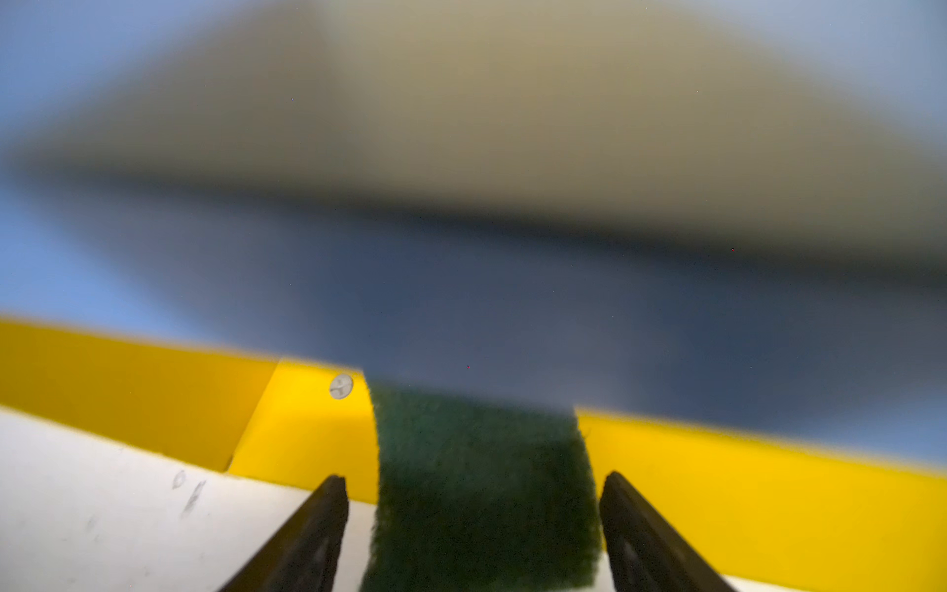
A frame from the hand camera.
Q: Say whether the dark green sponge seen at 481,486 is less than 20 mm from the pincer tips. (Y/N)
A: Y
